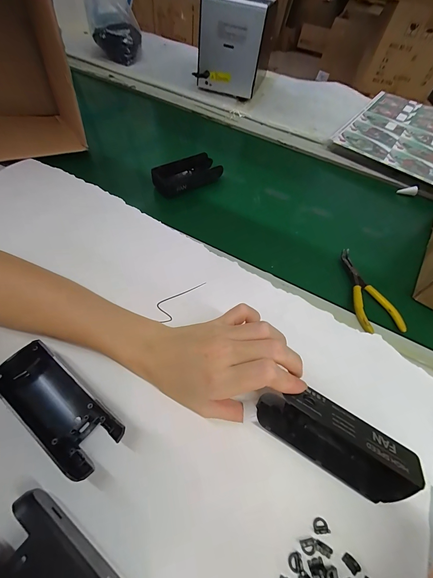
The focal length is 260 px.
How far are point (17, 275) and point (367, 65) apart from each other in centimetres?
188.0

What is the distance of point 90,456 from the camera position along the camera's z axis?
0.651ft

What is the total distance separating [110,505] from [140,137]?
96.9 centimetres

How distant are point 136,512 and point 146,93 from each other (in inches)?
29.90

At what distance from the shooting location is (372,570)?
0.582ft

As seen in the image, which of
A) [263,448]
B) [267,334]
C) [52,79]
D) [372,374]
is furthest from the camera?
[52,79]

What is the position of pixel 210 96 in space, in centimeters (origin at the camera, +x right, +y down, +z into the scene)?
(-1.3, -43.1, 57.1)

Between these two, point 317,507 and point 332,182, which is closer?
point 317,507

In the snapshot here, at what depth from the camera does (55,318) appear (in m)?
0.223

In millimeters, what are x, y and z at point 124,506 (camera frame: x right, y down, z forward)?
(-67, 159, 189)

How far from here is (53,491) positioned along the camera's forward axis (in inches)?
7.29

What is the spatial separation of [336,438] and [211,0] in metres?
0.673

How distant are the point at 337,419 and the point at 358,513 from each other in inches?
3.14

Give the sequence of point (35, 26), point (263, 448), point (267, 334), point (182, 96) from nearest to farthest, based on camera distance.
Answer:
point (267, 334) < point (263, 448) < point (35, 26) < point (182, 96)

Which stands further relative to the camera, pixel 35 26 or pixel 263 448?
pixel 35 26

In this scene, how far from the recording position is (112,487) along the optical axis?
192 mm

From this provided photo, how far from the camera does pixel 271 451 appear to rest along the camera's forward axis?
0.694ft

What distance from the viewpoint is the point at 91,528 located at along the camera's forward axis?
0.179 m

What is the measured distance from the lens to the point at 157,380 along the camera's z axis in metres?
0.215

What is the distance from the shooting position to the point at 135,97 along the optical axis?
0.631 m

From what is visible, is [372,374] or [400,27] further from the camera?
[400,27]

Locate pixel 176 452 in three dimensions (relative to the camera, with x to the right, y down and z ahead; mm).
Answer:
(-32, 131, 208)

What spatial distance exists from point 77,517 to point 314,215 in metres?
0.432
